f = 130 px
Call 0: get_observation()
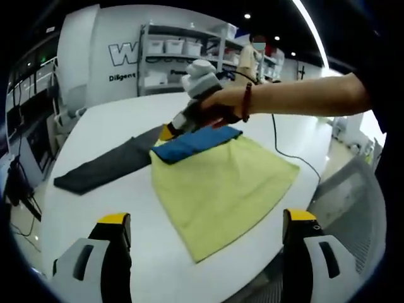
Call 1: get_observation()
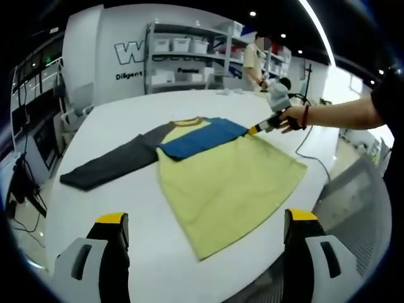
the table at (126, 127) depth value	45.5 cm
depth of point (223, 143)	39.4 cm
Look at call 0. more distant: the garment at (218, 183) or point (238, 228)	The garment at (218, 183)
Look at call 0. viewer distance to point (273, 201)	24.0 cm
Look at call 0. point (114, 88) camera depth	188.3 cm
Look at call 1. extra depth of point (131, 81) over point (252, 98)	93.3 cm
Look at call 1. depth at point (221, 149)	37.0 cm
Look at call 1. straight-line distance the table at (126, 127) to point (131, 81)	227.5 cm
